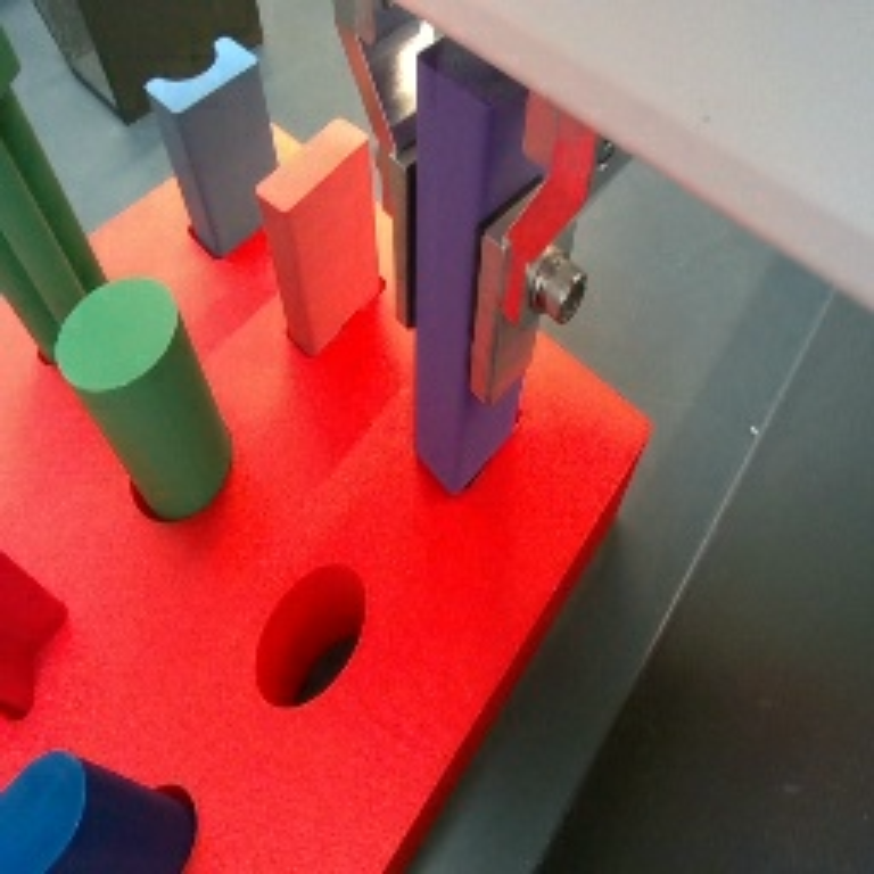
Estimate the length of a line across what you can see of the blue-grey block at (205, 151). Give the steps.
Actual span: about 4.0 cm
Edges: (171, 163), (268, 131)
Apparent span = sqrt((268 - 171)^2 + (163 - 131)^2) = 102 px
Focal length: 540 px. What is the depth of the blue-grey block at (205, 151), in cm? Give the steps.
Distance = focal length * actual span / apparent span = 540 * 4.0 / 102 = 21.2 cm
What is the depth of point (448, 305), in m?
0.137
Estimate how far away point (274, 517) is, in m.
0.177
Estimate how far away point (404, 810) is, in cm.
14.0
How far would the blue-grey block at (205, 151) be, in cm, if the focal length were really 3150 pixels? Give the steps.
Distance = focal length * actual span / apparent span = 3150 * 4.0 / 102 = 123.5 cm
